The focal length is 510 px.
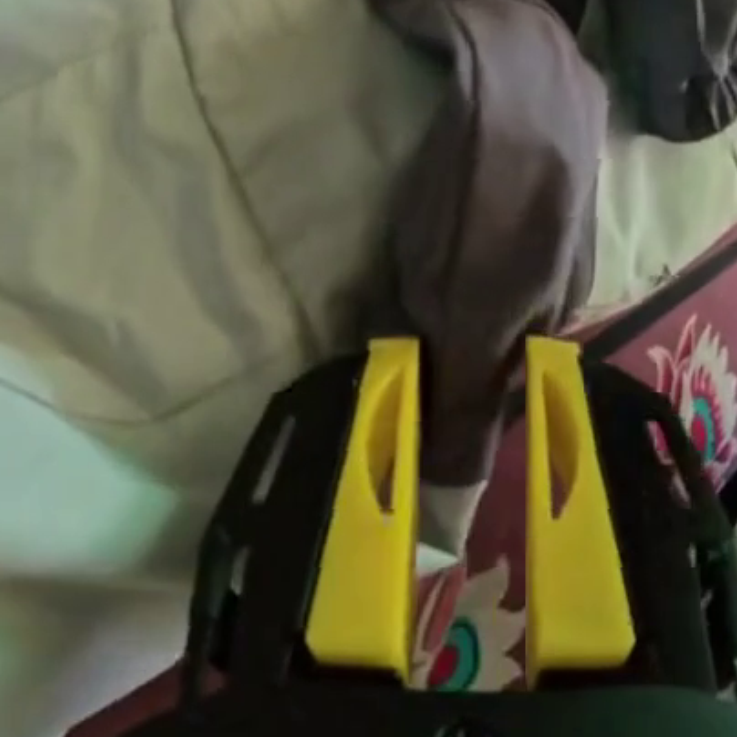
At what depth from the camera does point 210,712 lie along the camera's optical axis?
53 millimetres

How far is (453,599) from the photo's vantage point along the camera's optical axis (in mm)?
211

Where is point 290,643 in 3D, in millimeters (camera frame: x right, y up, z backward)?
(-12, -37, -66)

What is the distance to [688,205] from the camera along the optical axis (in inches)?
10.02

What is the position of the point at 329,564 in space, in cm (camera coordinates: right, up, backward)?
(-0.7, -2.9, -7.5)

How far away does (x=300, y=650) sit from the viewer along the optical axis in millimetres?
66

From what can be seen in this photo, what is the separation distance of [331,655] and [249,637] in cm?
1.2

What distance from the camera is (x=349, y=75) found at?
0.155m

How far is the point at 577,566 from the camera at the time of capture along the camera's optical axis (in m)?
0.068

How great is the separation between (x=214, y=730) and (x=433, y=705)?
26mm

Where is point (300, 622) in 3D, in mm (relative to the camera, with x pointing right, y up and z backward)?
(-11, -35, -68)

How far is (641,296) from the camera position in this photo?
24.8 centimetres

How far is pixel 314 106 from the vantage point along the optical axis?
6.01 inches

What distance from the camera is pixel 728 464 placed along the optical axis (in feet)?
0.995

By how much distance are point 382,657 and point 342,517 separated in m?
0.024
